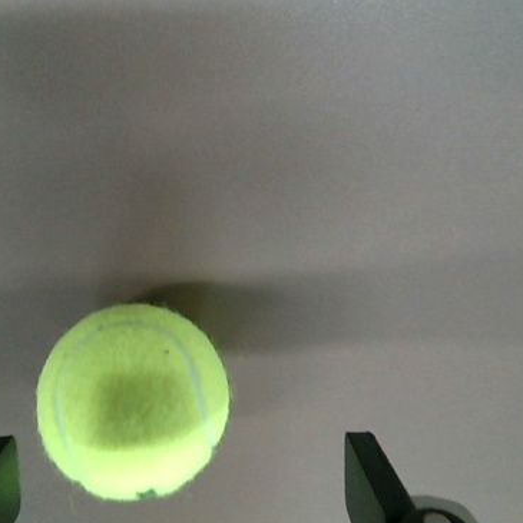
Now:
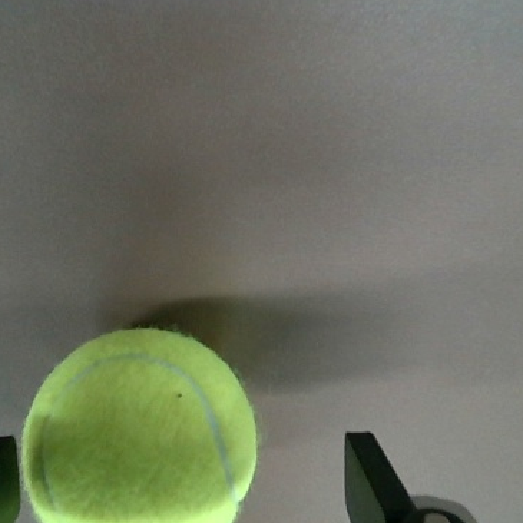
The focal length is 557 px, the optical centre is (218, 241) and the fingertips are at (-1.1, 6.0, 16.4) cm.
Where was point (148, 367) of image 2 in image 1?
[142, 330]
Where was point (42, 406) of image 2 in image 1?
[55, 362]
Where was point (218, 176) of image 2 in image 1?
[208, 181]
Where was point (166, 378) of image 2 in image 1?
[157, 339]
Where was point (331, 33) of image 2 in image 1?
[313, 65]
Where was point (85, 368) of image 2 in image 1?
[91, 331]
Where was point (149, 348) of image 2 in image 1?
[143, 317]
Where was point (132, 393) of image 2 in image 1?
[130, 349]
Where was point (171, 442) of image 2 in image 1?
[161, 386]
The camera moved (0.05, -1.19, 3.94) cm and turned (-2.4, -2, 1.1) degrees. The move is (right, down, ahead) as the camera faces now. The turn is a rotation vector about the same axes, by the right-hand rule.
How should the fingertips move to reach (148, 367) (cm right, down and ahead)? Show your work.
In image 1: (142, 330)
Lens distortion: small
Without the rotation = (142, 330) rotated by (2.4, 2, -1.1) degrees = (164, 307)
Disparity in y = 307 - 367 = -60 px
Pixels from centre = 307 - 241 = 66 px
Depth = (focal length · move down - pixels from centre · move ahead) / disparity = (557 · (-1.19) - 66 · 3.94) / (-60) = (-662.83 - 260.04) / (-60) = -922.87 / (-60) = 15.4 cm
Right of the camera = (x - centre x) · depth / focal length = (148 - 218) · 15.4 / 557 = -1.9 cm
Down from the camera = (y - centre y) · depth / focal length = (367 - 241) · 15.4 / 557 = 3.5 cm
From the fingertips = (right, down, depth) - fingertips = (-1.9, 3.5, 15.4) - (-1.1, 6.0, 16.4) = (-0.8, -2.5, -1.0) cm
Is that point where the fingertips would close? no
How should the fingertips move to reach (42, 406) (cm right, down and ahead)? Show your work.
In image 1: (55, 362)
Lens distortion: small
Without the rotation = (55, 362) rotated by (2.4, 2, -1.1) degrees = (79, 340)
Disparity in y = 340 - 406 = -66 px
Pixels from centre = 340 - 241 = 99 px
Depth = (focal length · move down - pixels from centre · move ahead) / disparity = (557 · (-1.19) - 99 · 3.94) / (-66) = (-662.83 - 390.06) / (-66) = -1052.89 / (-66) = 16.0 cm
Right of the camera = (x - centre x) · depth / focal length = (42 - 218) · 16.0 / 557 = -5.1 cm
Down from the camera = (y - centre y) · depth / focal length = (406 - 241) · 16.0 / 557 = 4.7 cm
From the fingertips = (right, down, depth) - fingertips = (-5.1, 4.7, 16.0) - (-1.1, 6.0, 16.4) = (-4.0, -1.3, -0.4) cm
Is that point where the fingertips would close? maybe
